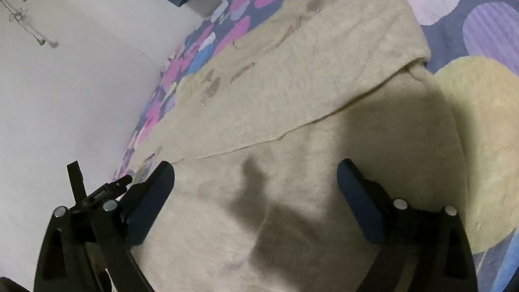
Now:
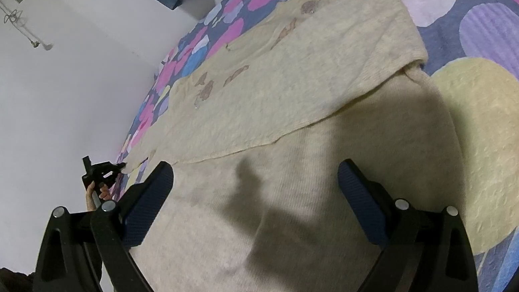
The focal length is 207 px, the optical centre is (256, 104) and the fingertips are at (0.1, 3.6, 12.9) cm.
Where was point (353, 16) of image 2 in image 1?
[357, 15]
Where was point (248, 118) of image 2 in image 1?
[254, 115]
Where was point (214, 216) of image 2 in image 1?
[220, 212]
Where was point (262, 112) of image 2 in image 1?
[268, 109]
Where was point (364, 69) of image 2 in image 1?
[366, 67]
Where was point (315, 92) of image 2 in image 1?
[320, 90]
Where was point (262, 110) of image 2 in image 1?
[267, 108]
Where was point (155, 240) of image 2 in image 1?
[161, 236]
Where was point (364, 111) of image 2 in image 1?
[366, 109]
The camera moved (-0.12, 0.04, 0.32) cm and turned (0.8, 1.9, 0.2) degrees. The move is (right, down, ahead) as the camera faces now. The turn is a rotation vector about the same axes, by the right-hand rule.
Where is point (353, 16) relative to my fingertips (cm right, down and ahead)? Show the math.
Same point in image 1: (357, 15)
Lens distortion: too large to triangulate
Depth by eye: about 15.9 cm
Right of the camera: about 8.8 cm
Down from the camera: about -8.0 cm
From the fingertips = (right, down, depth) - fingertips = (8.8, -8.0, 15.9) - (0.1, 3.6, 12.9) = (8.7, -11.6, 3.0) cm
Would closing now pinch that exact spot? no
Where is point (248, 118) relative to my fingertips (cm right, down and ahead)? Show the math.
Same point in image 1: (254, 115)
Lens distortion: small
With the camera's turn undone = (254, 115) rotated by (-0.8, -1.9, -0.2) degrees = (247, 118)
Parallax in x = 247 - 248 = -1 px, too small to triangulate
Depth by eye: about 20.4 cm
Right of the camera = (x - centre x) * depth / focal length = (248 - 256) * 20.4 / 207 = -0.8 cm
Down from the camera = (y - centre y) * depth / focal length = (118 - 104) * 20.4 / 207 = 1.4 cm
From the fingertips = (right, down, depth) - fingertips = (-0.8, 1.4, 20.4) - (0.1, 3.6, 12.9) = (-0.9, -2.2, 7.5) cm
Would closing now pinch that exact spot? no
